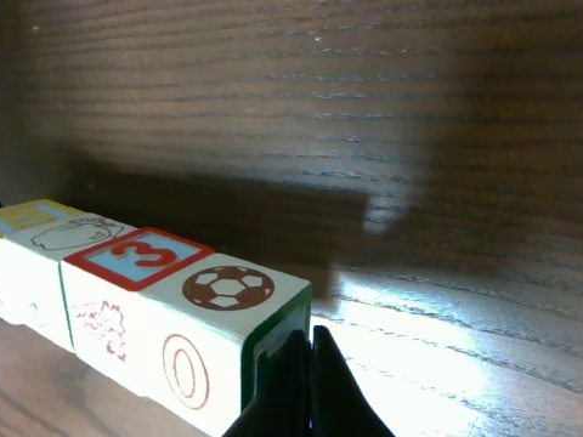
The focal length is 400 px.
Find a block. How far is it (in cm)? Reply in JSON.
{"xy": [198, 311], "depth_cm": 8.6}
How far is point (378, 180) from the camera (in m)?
0.105
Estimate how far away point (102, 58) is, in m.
0.130
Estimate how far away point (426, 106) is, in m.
0.096
